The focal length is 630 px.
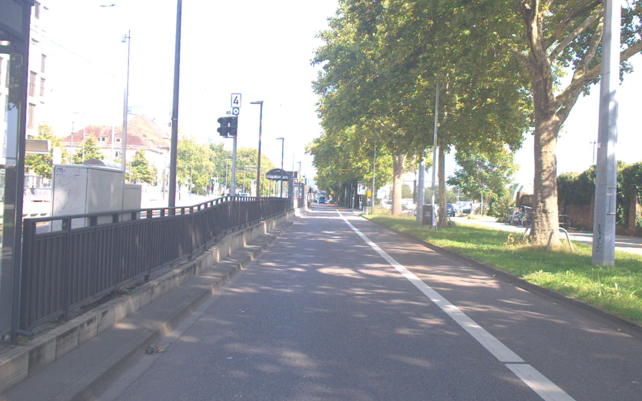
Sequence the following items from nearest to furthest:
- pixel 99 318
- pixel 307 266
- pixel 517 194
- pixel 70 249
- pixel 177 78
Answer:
pixel 70 249 < pixel 99 318 < pixel 177 78 < pixel 307 266 < pixel 517 194

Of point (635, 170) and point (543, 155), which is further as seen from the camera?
point (635, 170)

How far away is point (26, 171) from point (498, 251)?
14.8 m

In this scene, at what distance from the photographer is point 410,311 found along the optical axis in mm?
8593

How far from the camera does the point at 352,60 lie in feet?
104

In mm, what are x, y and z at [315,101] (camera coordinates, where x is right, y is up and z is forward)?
(-519, 8551, 57067)

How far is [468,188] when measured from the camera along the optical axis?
7827 centimetres

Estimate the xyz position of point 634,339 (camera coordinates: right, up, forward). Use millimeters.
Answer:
(3535, -1496, 7021)

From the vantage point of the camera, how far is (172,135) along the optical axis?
34.9ft

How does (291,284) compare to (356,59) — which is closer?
(291,284)

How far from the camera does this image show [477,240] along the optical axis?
21.6 m

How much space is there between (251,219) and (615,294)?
555 inches

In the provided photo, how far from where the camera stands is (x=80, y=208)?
644cm

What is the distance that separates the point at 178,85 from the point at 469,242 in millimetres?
13120

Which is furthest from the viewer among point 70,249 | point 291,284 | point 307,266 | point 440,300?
point 307,266

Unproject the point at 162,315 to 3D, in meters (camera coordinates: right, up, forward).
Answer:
(-1.87, -1.29, 7.47)

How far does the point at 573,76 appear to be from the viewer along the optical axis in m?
20.7

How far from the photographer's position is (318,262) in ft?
51.3

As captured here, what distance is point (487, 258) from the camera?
14904 mm

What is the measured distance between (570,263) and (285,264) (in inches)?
258

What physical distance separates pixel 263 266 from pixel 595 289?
24.1 ft

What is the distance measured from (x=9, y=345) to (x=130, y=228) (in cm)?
302

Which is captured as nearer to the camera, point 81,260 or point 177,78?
point 81,260
